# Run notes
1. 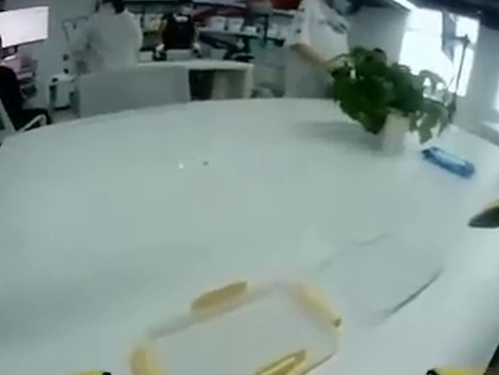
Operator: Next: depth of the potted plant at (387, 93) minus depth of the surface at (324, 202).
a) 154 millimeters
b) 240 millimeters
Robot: b) 240 millimeters
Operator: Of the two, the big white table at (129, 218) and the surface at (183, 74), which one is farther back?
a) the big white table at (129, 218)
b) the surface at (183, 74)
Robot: b) the surface at (183, 74)
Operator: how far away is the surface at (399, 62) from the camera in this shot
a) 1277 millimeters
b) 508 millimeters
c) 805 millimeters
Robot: c) 805 millimeters
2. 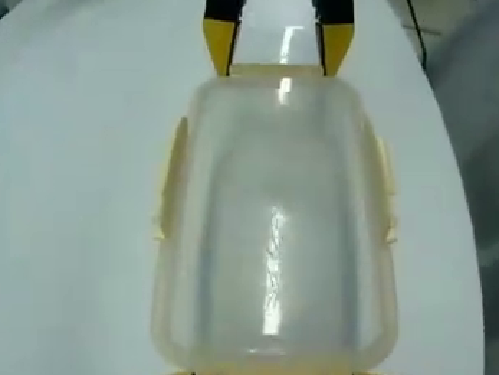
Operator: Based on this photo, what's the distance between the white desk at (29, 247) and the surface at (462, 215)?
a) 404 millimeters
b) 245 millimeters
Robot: a) 404 millimeters
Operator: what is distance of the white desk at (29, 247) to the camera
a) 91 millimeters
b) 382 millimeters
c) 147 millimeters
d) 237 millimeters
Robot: d) 237 millimeters
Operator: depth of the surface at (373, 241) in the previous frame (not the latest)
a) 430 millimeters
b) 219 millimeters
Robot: a) 430 millimeters
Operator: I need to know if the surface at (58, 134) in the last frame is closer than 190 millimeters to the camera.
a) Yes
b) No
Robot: b) No
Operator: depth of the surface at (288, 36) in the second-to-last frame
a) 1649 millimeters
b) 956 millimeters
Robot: a) 1649 millimeters
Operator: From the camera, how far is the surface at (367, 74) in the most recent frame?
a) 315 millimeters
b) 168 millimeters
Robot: a) 315 millimeters
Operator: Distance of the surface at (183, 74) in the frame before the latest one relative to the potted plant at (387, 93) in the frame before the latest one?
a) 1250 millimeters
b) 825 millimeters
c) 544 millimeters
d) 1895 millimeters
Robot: b) 825 millimeters
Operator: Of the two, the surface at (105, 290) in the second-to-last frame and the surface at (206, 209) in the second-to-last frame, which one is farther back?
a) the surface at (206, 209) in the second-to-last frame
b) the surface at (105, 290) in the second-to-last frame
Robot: a) the surface at (206, 209) in the second-to-last frame
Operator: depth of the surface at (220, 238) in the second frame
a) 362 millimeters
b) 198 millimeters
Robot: b) 198 millimeters
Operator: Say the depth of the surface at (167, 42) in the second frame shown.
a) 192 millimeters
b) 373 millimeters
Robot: b) 373 millimeters
